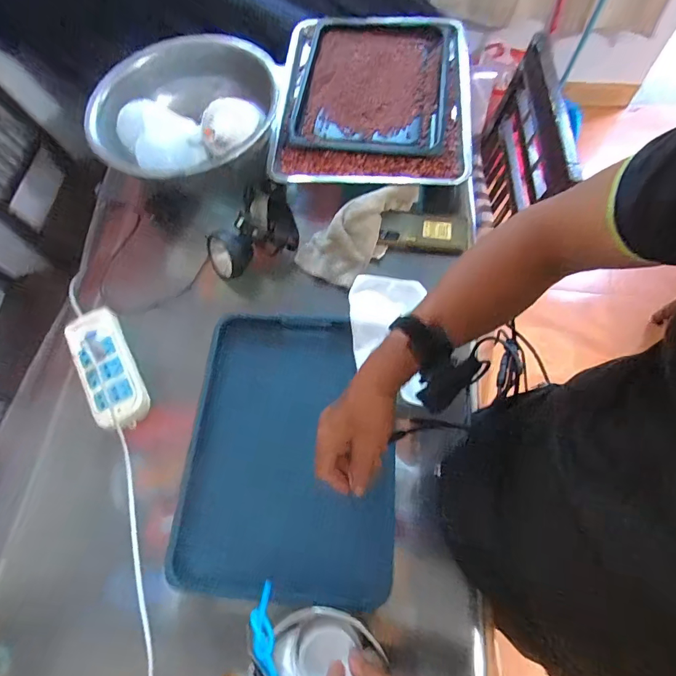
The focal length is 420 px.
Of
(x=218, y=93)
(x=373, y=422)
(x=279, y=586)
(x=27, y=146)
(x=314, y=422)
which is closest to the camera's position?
(x=373, y=422)

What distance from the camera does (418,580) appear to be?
0.681 m

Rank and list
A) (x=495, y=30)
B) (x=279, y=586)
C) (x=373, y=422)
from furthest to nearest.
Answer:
(x=495, y=30) → (x=279, y=586) → (x=373, y=422)

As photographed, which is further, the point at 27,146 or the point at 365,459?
the point at 27,146

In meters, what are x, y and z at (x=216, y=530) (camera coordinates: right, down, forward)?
(-0.169, 0.268, 0.583)

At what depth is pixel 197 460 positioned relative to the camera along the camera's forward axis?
622mm

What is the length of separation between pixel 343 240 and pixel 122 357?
405 mm

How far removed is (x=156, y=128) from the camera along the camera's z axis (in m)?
0.757

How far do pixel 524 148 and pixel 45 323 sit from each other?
1.344 m

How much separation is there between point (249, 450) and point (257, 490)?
62mm

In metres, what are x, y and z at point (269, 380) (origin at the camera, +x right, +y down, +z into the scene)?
(-0.111, 0.070, 0.682)

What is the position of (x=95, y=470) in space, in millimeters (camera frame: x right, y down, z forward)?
(-453, 248, 784)

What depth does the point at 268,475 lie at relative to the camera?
2.100 feet

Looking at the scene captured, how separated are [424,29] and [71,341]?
0.927 meters

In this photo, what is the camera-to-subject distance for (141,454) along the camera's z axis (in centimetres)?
70.1

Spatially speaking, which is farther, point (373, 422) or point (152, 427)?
point (152, 427)

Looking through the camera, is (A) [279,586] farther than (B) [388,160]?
No

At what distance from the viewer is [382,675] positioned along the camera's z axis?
0.405 meters

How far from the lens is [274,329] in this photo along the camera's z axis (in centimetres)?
68.4

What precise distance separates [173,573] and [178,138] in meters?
0.708

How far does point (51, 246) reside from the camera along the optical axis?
131.0 centimetres

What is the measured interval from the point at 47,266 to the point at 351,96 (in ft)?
3.517

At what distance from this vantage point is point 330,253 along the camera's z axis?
70.3 centimetres
